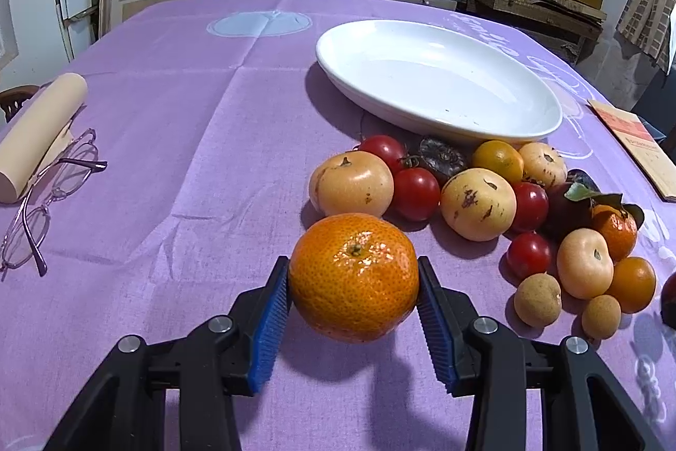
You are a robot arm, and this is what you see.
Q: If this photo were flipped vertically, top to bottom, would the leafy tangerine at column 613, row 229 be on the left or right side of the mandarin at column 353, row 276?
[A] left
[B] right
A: B
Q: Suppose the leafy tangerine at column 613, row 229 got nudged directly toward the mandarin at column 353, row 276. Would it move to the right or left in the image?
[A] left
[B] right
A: A
